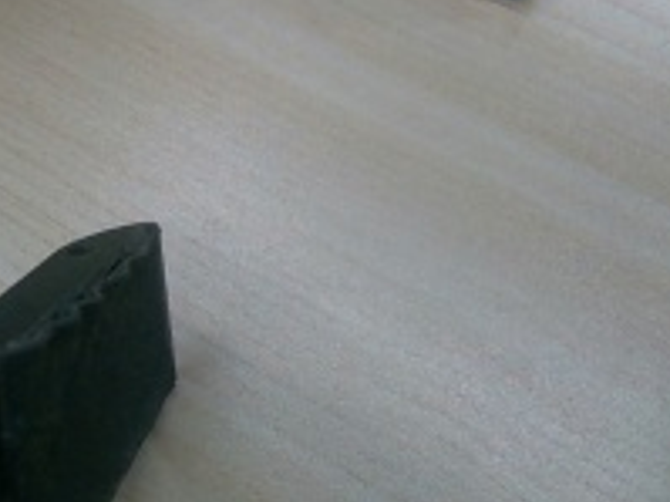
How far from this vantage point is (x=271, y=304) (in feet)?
0.353

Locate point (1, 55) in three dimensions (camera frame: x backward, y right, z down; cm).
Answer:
(-13.2, -5.8, -3.4)

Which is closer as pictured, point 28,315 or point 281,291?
point 28,315

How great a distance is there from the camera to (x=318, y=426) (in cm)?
10.0

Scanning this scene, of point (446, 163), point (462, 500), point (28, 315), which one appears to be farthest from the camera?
point (446, 163)

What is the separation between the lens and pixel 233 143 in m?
0.120

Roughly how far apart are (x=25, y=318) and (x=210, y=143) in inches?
2.30

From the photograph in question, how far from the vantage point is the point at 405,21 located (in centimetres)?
12.8

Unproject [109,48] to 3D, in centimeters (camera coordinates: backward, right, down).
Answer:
(-13.0, -3.9, -3.5)

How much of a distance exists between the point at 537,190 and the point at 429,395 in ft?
0.120

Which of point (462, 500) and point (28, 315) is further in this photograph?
point (462, 500)

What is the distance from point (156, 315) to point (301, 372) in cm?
2.6

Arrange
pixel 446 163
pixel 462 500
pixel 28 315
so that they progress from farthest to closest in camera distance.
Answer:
pixel 446 163 > pixel 462 500 > pixel 28 315

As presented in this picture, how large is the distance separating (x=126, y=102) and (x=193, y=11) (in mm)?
22

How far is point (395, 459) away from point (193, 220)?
0.154ft

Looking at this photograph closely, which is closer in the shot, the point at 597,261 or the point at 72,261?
the point at 72,261

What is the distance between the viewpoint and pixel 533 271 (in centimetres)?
10.6

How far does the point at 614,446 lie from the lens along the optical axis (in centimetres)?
9.5

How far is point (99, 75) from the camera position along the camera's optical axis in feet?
0.420

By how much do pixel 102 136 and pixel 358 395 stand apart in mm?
60

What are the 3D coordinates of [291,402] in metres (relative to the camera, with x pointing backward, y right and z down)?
(-0.102, -0.006, 0.020)

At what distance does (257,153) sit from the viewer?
119 millimetres

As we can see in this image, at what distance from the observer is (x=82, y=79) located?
0.128m
